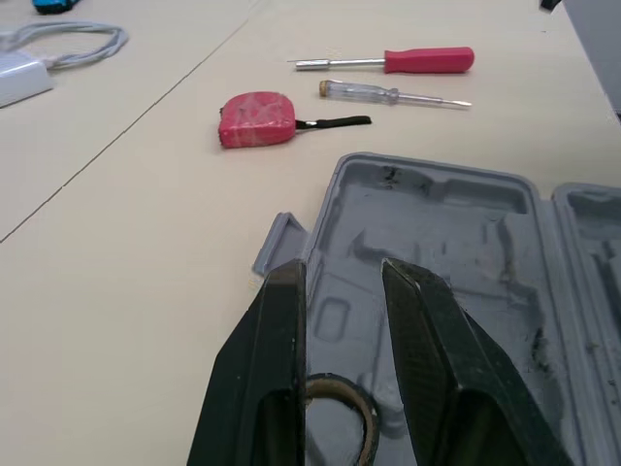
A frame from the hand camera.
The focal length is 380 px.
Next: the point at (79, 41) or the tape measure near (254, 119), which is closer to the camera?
the tape measure near (254, 119)
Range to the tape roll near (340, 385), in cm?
15.2 centimetres
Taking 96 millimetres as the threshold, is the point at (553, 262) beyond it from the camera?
yes
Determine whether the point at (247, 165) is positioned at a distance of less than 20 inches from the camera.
yes
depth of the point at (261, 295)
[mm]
77 millimetres
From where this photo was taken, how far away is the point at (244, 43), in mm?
442 millimetres
